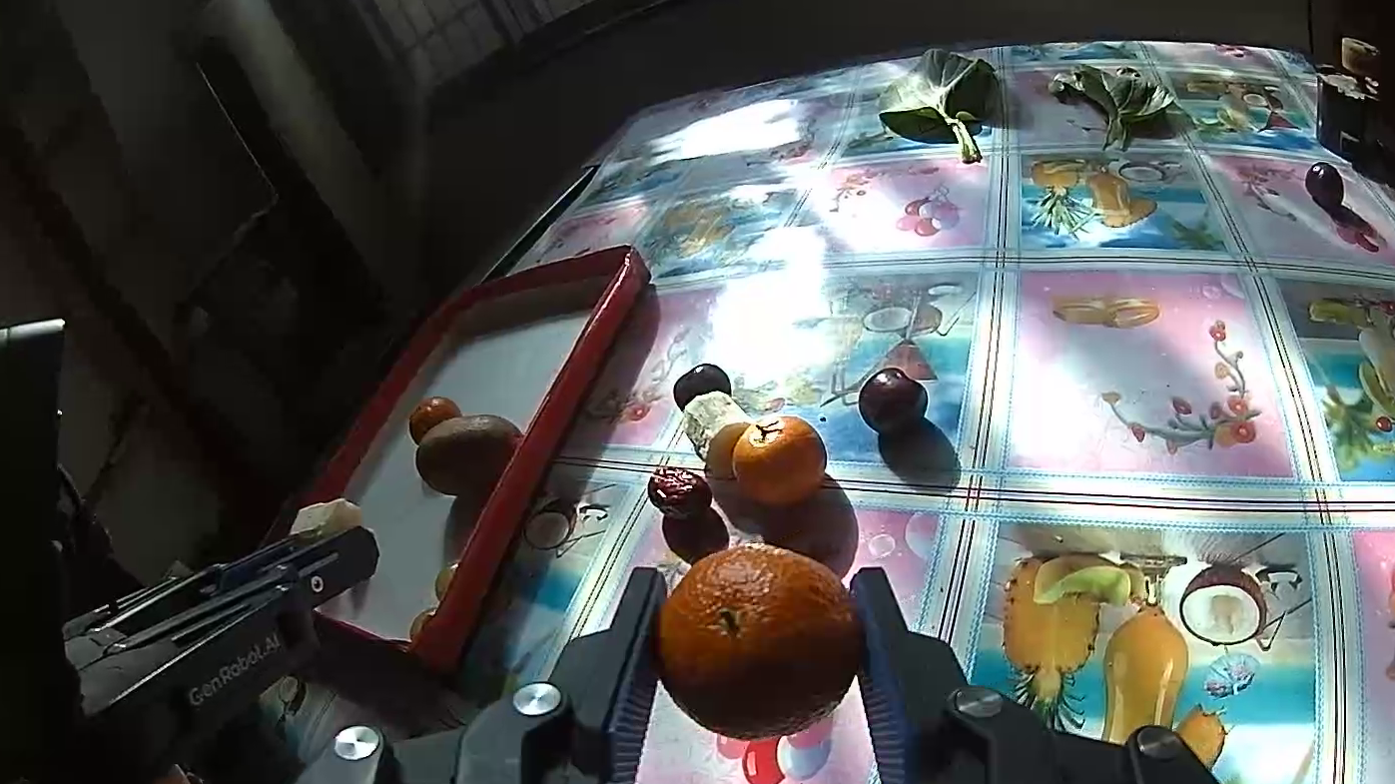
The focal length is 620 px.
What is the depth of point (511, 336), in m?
0.430
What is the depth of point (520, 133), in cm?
152.9
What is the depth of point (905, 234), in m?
0.341
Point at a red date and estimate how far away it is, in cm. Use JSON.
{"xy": [679, 491], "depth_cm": 24.4}
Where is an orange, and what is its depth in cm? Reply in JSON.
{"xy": [759, 639], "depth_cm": 9.7}
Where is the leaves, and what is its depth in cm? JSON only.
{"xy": [937, 100], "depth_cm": 44.9}
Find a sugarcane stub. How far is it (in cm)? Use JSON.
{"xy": [709, 414], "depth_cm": 25.8}
